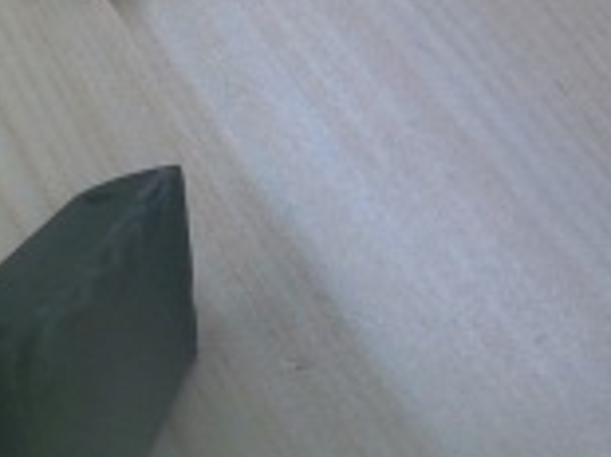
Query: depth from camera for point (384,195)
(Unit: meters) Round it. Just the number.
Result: 0.11
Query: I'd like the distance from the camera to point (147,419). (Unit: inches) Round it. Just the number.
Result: 3
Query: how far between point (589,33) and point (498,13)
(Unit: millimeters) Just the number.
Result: 14
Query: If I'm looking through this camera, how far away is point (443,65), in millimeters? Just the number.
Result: 121
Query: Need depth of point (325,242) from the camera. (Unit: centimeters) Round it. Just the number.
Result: 11
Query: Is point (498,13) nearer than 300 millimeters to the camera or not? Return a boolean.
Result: true
